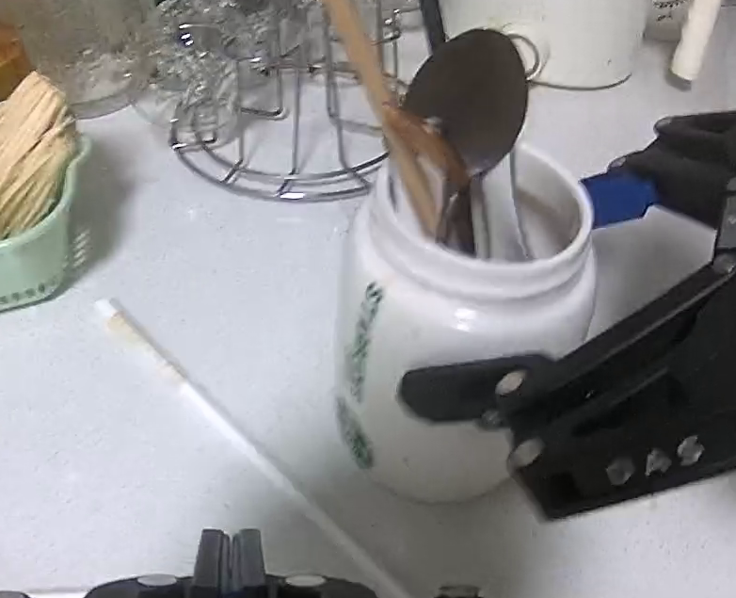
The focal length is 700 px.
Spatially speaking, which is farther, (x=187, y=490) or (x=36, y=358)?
(x=36, y=358)

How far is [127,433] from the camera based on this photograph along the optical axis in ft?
0.961

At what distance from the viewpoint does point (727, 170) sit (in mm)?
199

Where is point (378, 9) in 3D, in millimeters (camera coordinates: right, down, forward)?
(14, -194, 447)

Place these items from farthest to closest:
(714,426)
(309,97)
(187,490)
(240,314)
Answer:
(309,97) > (240,314) > (187,490) > (714,426)

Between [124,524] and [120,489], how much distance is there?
1.7cm

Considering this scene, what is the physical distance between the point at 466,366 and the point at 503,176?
0.225 feet

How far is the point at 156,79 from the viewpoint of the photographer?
39.2cm

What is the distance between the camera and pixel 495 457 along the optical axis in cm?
24.8

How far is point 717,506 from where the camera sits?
28.7cm

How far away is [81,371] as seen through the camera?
0.313m

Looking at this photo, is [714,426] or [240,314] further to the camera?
[240,314]

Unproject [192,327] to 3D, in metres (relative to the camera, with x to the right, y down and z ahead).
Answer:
(-0.085, 0.013, 0.336)

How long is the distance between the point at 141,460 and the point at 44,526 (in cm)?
5.1

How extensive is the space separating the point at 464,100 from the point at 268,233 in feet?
0.641

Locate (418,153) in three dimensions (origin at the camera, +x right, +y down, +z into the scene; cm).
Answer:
(1.6, -4.3, 20.6)

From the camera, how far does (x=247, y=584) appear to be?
0.109 m

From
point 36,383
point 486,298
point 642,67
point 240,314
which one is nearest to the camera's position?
point 486,298

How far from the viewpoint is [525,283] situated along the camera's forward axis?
19.9 centimetres

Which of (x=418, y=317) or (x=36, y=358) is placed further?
(x=36, y=358)

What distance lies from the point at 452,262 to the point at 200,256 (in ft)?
0.676

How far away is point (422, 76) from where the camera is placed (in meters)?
0.210

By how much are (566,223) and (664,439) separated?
0.106 m
